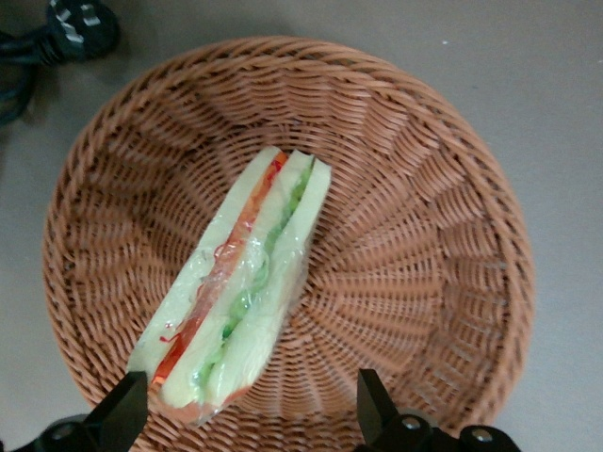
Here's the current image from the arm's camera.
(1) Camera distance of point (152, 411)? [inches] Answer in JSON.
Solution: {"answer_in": 10.2}
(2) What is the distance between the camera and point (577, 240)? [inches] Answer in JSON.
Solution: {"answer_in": 9.3}
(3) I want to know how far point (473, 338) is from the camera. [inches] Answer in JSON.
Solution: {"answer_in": 8.6}
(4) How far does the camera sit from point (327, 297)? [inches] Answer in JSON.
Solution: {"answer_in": 9.8}
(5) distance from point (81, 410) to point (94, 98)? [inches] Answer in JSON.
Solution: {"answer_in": 10.2}
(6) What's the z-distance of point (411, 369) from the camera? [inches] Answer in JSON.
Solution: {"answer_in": 9.8}
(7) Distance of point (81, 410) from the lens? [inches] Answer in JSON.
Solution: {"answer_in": 12.4}
